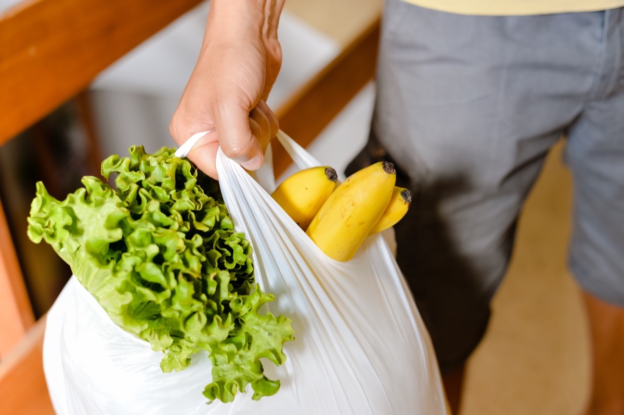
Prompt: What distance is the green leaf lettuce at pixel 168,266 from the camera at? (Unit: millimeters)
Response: Approx. 627 mm

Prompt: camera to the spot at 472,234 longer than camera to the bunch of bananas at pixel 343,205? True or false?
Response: True

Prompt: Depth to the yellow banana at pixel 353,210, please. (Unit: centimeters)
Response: Approx. 69.7 cm

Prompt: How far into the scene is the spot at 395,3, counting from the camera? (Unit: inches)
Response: Approx. 34.9 in

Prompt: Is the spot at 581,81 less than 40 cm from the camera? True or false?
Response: False

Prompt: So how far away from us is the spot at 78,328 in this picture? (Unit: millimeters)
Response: Approx. 714 mm

